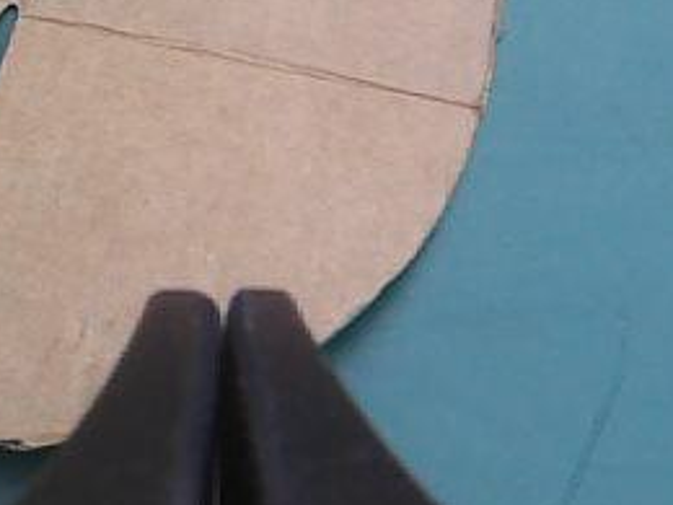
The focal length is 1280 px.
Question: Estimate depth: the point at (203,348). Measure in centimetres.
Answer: 10.6 centimetres.

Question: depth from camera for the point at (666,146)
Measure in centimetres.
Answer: 25.5 centimetres.

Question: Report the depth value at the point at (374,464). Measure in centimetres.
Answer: 9.2 centimetres.

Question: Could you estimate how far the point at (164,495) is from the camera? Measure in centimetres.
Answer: 8.6 centimetres.

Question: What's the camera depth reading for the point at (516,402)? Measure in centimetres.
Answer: 23.7 centimetres.

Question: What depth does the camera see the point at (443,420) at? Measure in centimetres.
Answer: 23.4 centimetres.

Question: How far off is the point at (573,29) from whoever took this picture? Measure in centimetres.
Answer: 26.0 centimetres.

